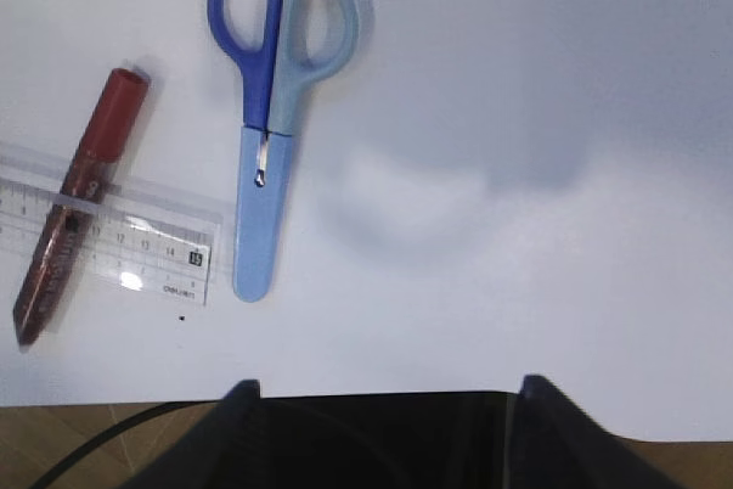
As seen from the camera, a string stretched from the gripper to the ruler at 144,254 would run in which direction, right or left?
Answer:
left
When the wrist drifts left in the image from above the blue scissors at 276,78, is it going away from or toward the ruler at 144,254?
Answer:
toward
